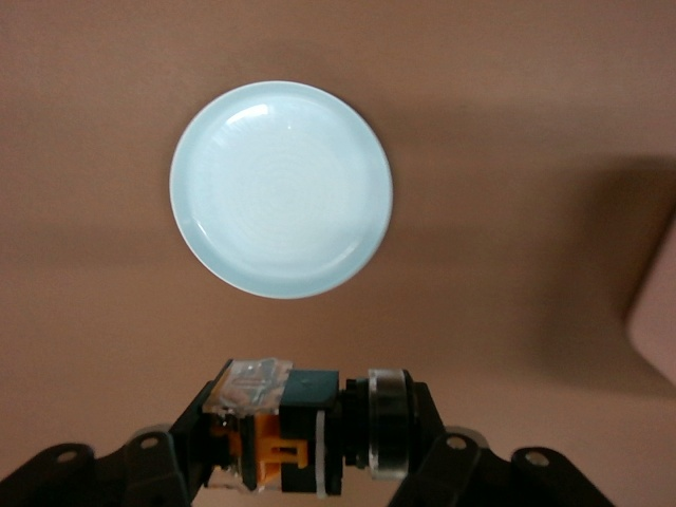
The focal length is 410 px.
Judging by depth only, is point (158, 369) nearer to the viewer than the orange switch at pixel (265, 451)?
No.
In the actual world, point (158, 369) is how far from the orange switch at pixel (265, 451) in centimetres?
Roughly 35.0 cm in a straight line.
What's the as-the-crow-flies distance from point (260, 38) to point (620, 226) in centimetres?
Approximately 37.0 cm.
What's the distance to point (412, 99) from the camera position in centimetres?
Roughly 34.3 cm from the viewpoint.
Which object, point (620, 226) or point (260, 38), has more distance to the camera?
The more distant is point (620, 226).
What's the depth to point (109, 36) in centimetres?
31.4 cm.
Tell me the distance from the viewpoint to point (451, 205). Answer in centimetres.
Approximately 37.7 cm.
